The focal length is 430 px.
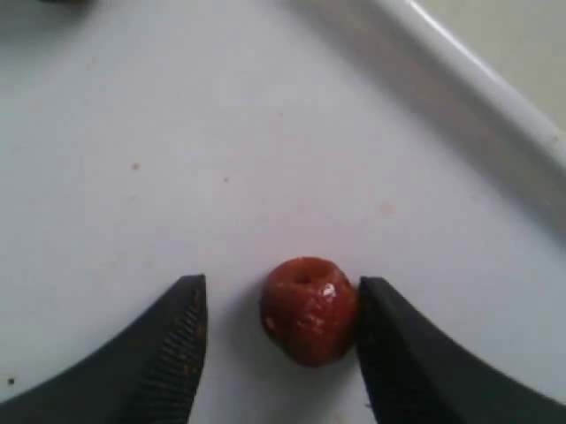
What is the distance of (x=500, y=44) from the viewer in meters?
0.113

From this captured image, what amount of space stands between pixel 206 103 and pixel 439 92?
61 millimetres

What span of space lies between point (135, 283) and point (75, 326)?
2.2 centimetres

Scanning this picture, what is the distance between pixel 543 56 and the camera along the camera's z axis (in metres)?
0.113

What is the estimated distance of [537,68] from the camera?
113mm

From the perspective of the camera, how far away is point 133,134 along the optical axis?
4.65 inches

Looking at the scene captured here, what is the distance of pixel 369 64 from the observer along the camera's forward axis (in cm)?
11.4

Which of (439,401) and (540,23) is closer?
(439,401)

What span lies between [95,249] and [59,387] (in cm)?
6.2

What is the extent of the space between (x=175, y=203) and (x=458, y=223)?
7.8cm

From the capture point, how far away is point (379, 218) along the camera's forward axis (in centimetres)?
12.1

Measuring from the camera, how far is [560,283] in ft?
0.403

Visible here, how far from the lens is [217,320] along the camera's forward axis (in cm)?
12.7

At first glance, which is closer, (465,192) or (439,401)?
(439,401)

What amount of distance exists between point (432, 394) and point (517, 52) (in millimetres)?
89

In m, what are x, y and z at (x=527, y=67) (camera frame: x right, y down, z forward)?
(0.063, -0.032, 0.113)

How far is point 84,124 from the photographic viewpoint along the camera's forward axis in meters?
0.118

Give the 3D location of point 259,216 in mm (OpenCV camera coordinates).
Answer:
(-6, 7, 121)

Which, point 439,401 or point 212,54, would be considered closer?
point 439,401

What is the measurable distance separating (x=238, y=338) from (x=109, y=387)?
0.208 feet

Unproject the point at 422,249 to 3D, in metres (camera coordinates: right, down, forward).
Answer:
(0.039, 0.016, 0.122)
